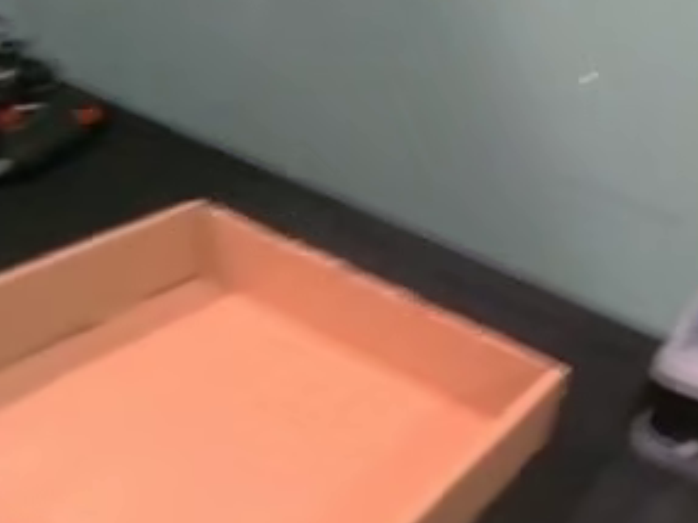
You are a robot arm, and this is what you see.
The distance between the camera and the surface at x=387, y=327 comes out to forty-four centimetres.
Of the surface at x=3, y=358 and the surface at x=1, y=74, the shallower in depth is the surface at x=3, y=358.
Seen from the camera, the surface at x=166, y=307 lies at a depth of forty-seven centimetres.
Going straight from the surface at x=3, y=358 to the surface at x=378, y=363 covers fifteen centimetres.
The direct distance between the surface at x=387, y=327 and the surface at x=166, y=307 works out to eleven centimetres.
